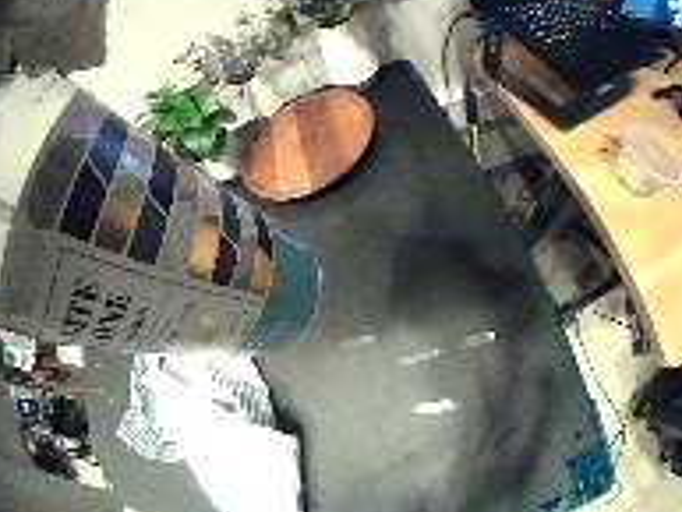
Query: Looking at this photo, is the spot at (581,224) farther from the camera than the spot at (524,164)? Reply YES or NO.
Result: NO.
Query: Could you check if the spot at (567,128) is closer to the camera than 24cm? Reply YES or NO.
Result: NO.
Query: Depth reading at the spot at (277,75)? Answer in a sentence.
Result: As far as I can tell, the spot at (277,75) is 56.2cm from the camera.
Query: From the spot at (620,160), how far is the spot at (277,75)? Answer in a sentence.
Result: Between the spot at (620,160) and the spot at (277,75), the distance is 72.4cm.
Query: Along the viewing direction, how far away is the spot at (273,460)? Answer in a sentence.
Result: The z-distance from the camera to the spot at (273,460) is 27.2cm.
